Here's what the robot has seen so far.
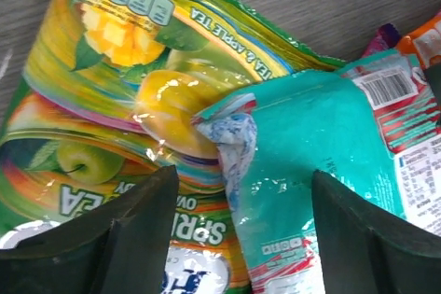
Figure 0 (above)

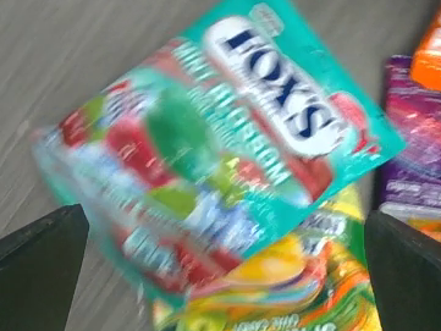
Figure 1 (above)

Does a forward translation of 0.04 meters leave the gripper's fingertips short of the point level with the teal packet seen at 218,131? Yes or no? Yes
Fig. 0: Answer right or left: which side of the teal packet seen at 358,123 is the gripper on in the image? Left
